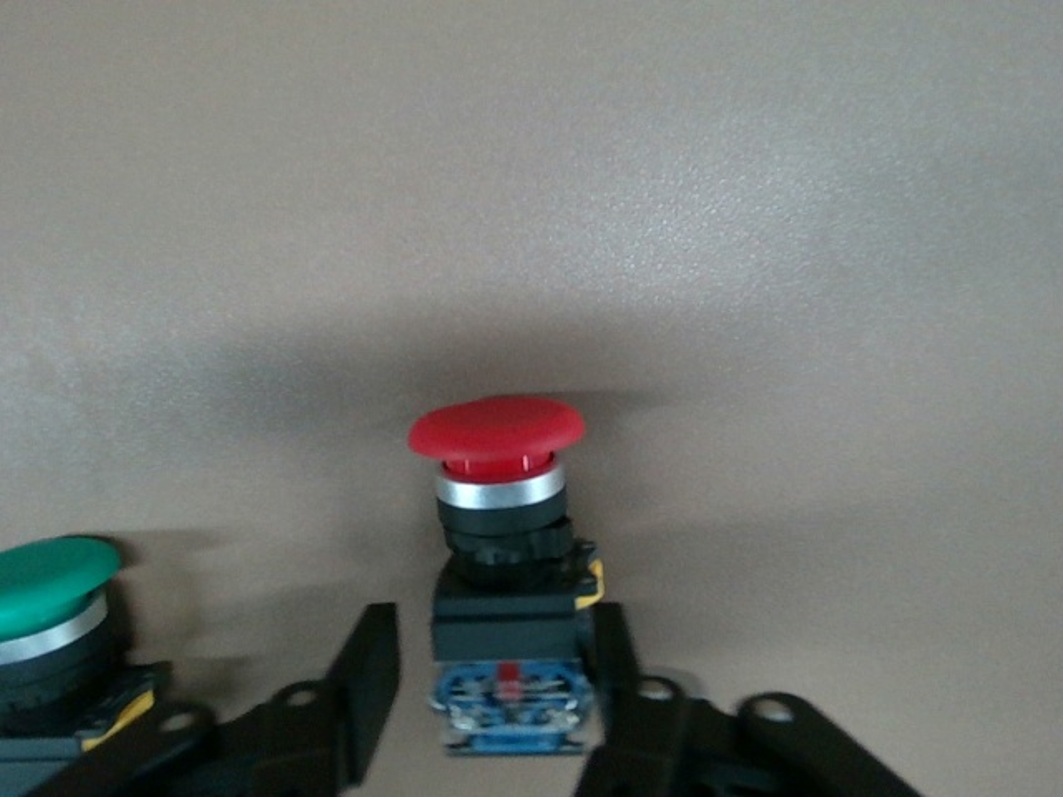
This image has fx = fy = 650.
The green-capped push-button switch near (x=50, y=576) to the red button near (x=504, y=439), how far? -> Around 122 mm, point to point.
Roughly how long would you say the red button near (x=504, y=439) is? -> 39 mm end to end.
